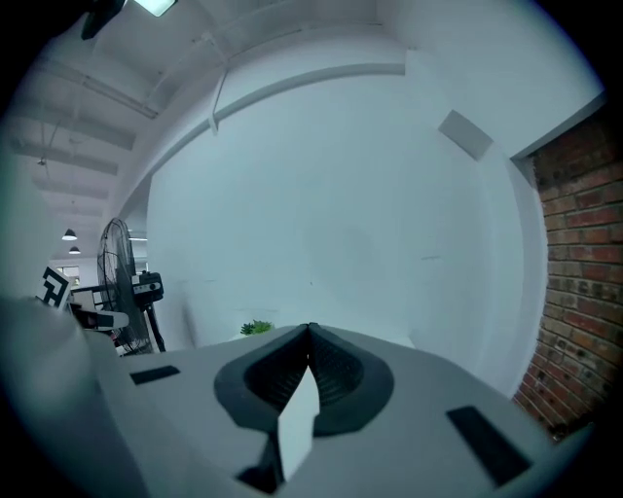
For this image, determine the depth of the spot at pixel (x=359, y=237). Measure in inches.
19.7
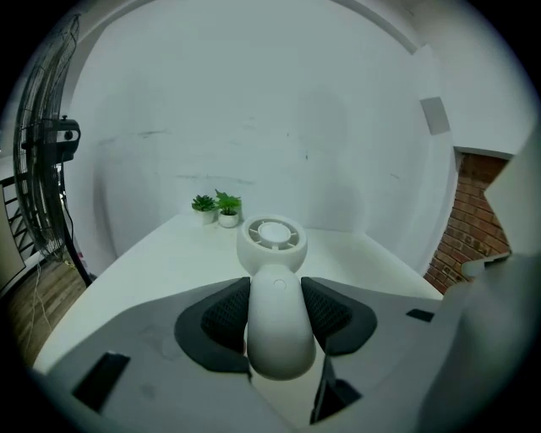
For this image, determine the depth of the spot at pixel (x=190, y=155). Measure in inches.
13.2
